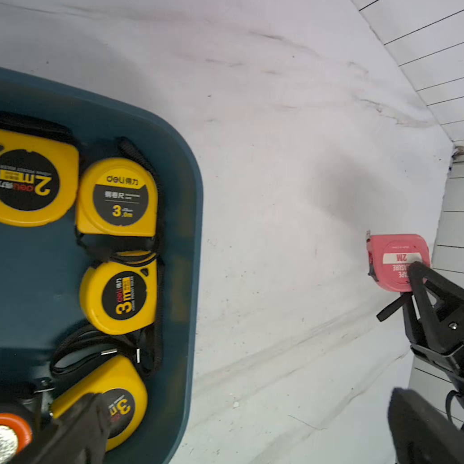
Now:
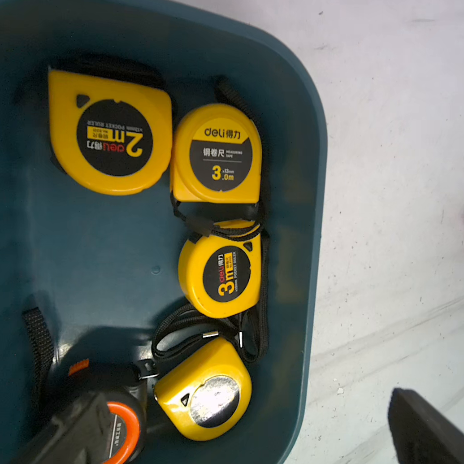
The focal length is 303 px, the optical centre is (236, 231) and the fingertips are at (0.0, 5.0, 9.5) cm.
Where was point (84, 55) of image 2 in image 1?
[0, 114]
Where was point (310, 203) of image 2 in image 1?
[191, 237]
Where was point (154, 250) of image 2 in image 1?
[56, 275]
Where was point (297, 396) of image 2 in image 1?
[183, 405]
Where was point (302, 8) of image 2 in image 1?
[194, 91]
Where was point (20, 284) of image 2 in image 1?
out of view
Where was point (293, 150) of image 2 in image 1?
[183, 196]
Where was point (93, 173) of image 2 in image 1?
[2, 207]
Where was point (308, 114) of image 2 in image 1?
[189, 171]
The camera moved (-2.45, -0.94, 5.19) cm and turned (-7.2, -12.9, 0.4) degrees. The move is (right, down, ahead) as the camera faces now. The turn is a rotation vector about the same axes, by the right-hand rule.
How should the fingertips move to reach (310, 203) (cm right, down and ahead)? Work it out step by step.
Match in image 1: (191, 237)
Lens distortion: small
Without the rotation = (191, 237) rotated by (7.2, 12.9, -0.4) degrees = (260, 199)
Parallax in x = 260 - 310 = -50 px
Pixels from centre = 260 - 236 = 24 px
Depth = (focal length * move right - pixels from centre * move ahead) / parallax = (303 * (-2.45) - 24 * 5.19) / (-50) = (-742.35 - 124.56) / (-50) = -866.91 / (-50) = 17.3 cm
Right of the camera = (x - centre x) * depth / focal length = (310 - 236) * 17.3 / 303 = 4.2 cm
Down from the camera = (y - centre y) * depth / focal length = (203 - 231) * 17.3 / 303 = -1.6 cm
From the fingertips = (right, down, depth) - fingertips = (4.2, -1.6, 17.3) - (0.0, 5.0, 9.5) = (4.2, -6.6, 7.8) cm
Between the fingers? no
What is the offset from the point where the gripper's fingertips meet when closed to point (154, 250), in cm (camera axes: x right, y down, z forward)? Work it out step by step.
Match in image 1: (56, 275)
Lens distortion: small, but non-square pixels can throw off triangulation
Depth ≈ 19.7 cm
Right of the camera ≈ -5.4 cm
Down from the camera ≈ 1.1 cm
From the fingertips = (right, down, depth) - fingertips = (-5.4, 1.1, 19.7) - (0.0, 5.0, 9.5) = (-5.4, -3.9, 10.2) cm
Between the fingers? no
